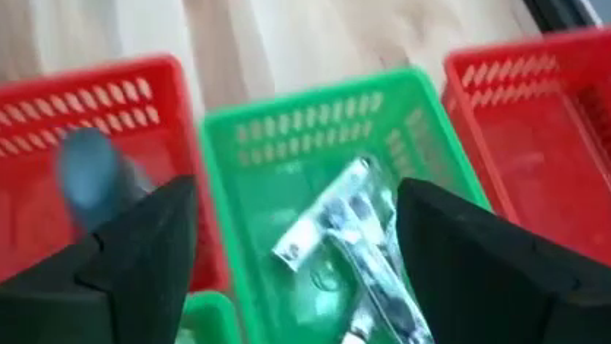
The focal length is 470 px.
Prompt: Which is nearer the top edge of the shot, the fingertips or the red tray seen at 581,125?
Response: The red tray seen at 581,125 is nearer the top of the shot than the fingertips.

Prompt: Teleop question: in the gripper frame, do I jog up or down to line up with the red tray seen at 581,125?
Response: Move the gripper down.

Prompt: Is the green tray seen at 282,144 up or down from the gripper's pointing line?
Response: The gripper should go down.

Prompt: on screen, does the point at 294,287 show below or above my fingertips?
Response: In the camera image, the point at 294,287 is below the fingertips.

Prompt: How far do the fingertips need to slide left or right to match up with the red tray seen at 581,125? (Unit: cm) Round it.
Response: It's 18cm right.

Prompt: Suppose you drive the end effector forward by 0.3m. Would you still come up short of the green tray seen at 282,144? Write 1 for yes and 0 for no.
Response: 0

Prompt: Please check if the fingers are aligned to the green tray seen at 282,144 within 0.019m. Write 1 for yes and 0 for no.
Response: 0

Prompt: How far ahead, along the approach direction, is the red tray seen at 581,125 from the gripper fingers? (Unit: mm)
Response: That'd be 162mm.

